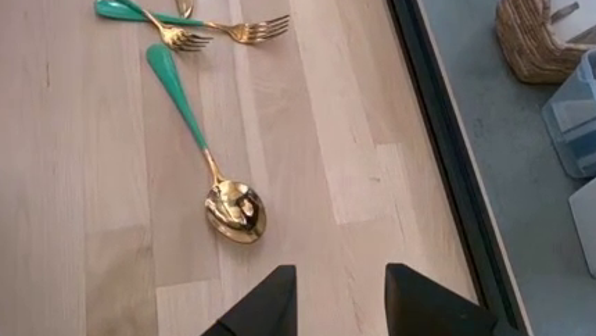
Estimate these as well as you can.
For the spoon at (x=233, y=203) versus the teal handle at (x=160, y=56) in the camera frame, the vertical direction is down.
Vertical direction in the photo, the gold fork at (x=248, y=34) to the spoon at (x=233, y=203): down.
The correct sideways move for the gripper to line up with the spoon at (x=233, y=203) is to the left.
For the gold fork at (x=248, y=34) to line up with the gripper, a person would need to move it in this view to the right.
